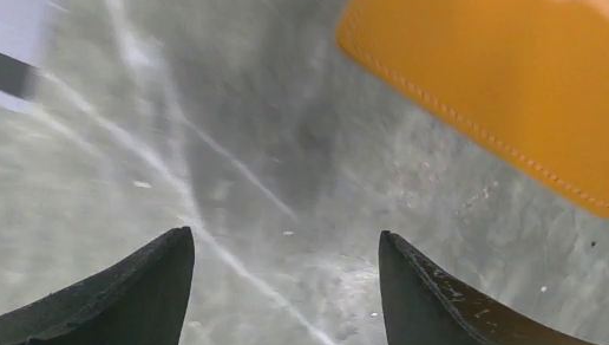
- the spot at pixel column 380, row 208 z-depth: 20 cm
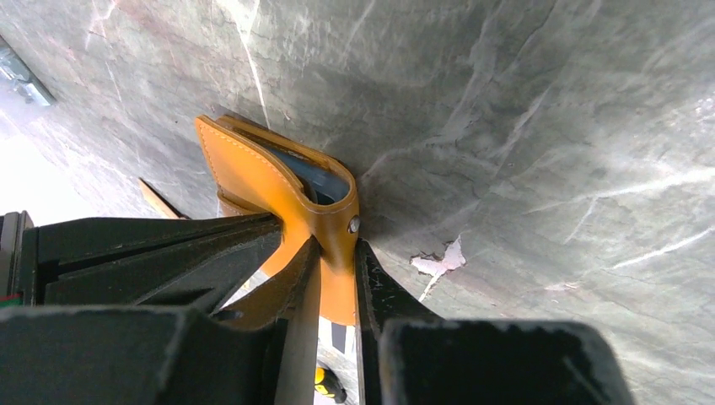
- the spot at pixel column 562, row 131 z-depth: 8 cm
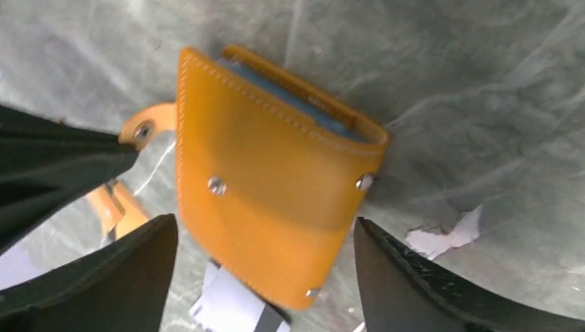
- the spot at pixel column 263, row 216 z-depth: 17 cm
